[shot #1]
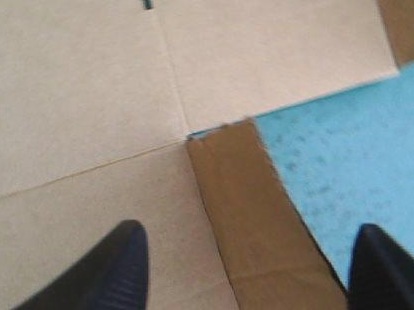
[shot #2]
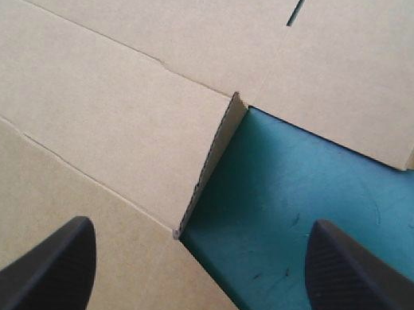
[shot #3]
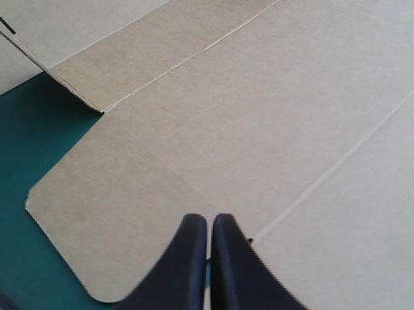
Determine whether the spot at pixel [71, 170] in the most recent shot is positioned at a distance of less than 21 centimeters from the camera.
no
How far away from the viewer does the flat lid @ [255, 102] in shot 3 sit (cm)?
36.9 centimeters
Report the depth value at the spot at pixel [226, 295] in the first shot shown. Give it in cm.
21.4 centimeters
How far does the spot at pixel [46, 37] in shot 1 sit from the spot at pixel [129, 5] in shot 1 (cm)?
3.8 centimeters
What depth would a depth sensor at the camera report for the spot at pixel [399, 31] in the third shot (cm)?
42.4 centimeters
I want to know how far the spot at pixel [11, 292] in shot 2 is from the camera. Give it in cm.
7.7 centimeters
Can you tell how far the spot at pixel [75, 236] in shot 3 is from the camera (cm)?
29.4 centimeters
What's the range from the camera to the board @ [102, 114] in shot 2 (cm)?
31.1 centimeters
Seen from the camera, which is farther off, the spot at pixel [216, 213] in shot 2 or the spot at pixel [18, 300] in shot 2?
the spot at pixel [216, 213] in shot 2
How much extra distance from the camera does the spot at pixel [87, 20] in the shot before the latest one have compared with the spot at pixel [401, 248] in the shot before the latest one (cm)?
10.1 centimeters
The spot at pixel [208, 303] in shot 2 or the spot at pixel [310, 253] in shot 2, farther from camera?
the spot at pixel [208, 303] in shot 2
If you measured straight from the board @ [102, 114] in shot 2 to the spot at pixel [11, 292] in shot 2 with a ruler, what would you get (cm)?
24.5 centimeters
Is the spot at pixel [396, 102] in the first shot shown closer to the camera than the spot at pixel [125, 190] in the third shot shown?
yes
